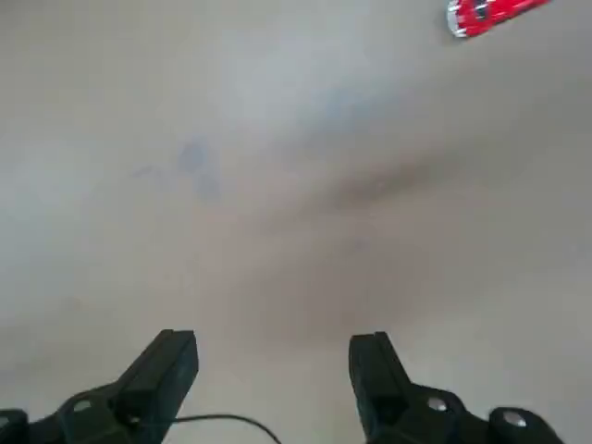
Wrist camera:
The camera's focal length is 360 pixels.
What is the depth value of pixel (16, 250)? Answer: Pixel (16, 250) sits about 57.7 cm away.
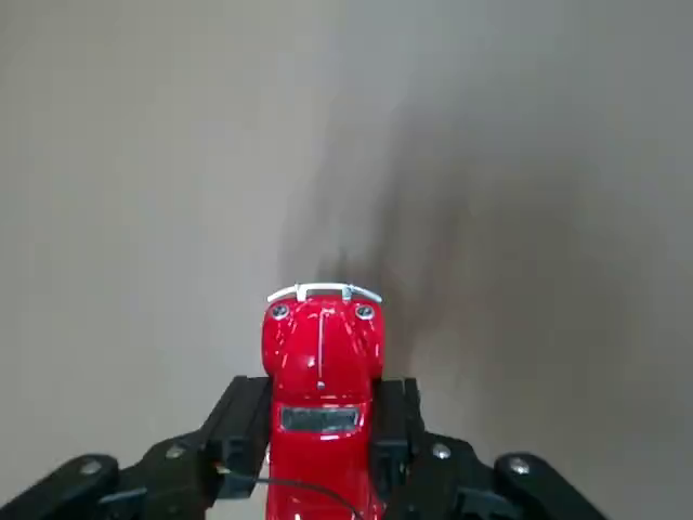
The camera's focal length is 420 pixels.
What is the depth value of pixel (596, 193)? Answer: Pixel (596, 193) sits about 19.8 cm away.
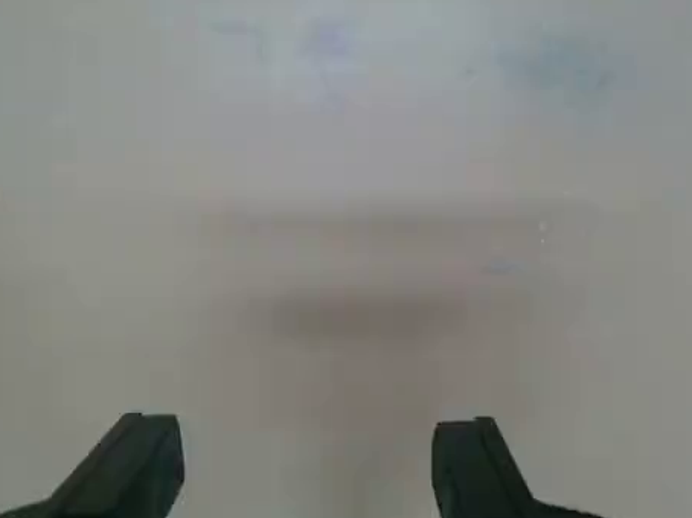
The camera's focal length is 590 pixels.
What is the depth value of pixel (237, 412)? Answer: Pixel (237, 412) sits about 59.5 cm away.
